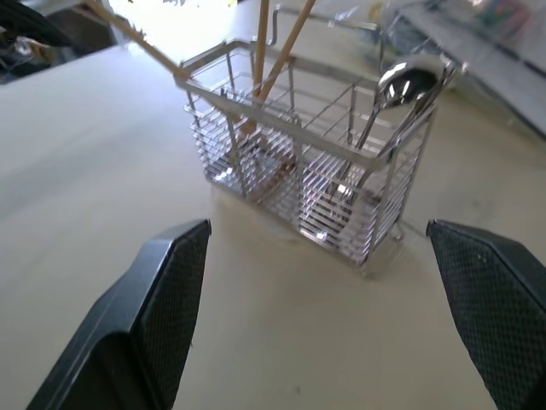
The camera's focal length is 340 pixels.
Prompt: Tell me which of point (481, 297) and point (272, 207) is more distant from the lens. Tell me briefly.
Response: That would be point (272, 207).

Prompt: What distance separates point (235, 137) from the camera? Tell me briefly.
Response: Looks like 31.7 centimeters.

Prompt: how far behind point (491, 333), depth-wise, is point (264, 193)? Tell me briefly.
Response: By about 30.5 centimeters.

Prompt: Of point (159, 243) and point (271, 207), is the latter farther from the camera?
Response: Yes

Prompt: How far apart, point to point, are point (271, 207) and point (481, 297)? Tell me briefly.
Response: Roughly 29.2 centimeters.

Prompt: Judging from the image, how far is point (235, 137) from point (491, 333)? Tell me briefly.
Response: 27.4 centimeters

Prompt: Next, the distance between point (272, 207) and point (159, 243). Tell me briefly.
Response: Close to 28.8 centimeters.

